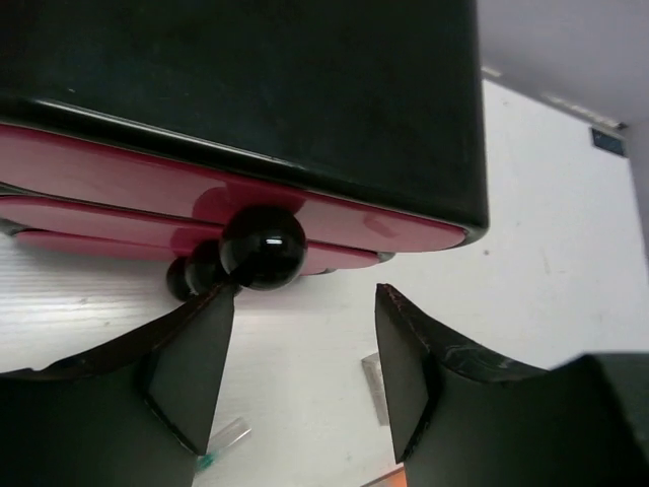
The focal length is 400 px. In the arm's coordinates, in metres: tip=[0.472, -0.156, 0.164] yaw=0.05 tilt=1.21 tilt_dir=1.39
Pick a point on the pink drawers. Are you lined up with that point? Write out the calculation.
Pink drawers: pixel (123, 178)
Where the gripper would land if lowered vertically: (195, 319)
Error right in the image ~ -0.066 m
Error up in the image ~ 0.026 m
Image right, in the arm's axes = (cos(yaw), sin(yaw)) = (cos(0.05), sin(0.05)) = (0.999, 0.050)
Image up, in the arm's axes = (-sin(yaw), cos(yaw)) = (-0.050, 0.999)
Move = error right * image right + error up * image up = -0.066 * (0.999, 0.050) + 0.026 * (-0.050, 0.999) = (-0.067, 0.023) m
New position = tip + move = (0.472, -0.156) + (-0.067, 0.023) = (0.405, -0.133) m
Distance to move = sqrt((-0.067)**2 + 0.023**2) = 0.071 m
Lined up (within 0.02 m)? 0.071 >= 0.02, so no
